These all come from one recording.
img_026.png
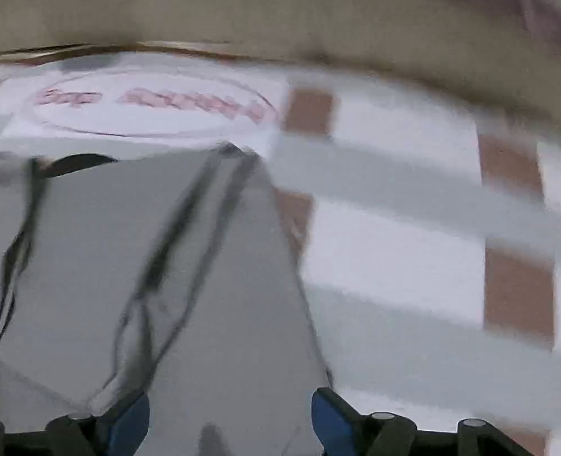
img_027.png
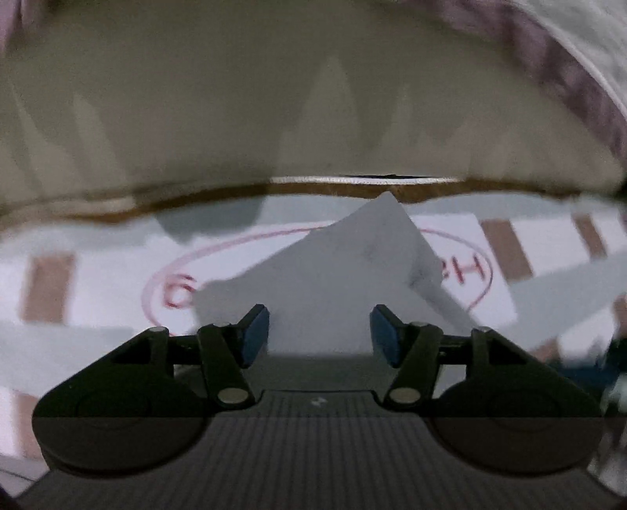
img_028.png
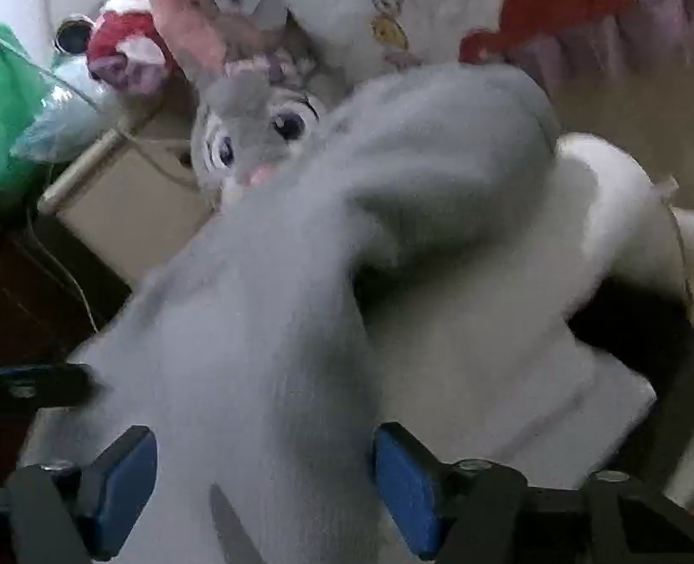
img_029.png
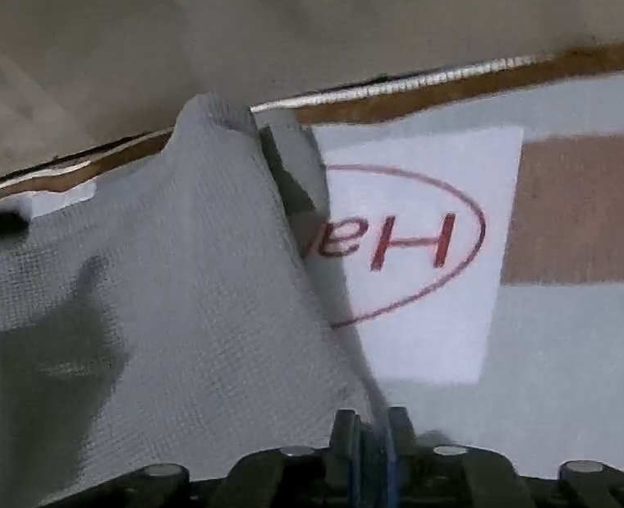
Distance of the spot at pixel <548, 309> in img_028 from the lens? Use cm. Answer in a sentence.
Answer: The z-distance from the camera to the spot at pixel <548, 309> in img_028 is 23.4cm.
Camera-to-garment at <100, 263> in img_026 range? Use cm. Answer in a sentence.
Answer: The garment at <100, 263> in img_026 has a depth from the camera of 27.7cm.
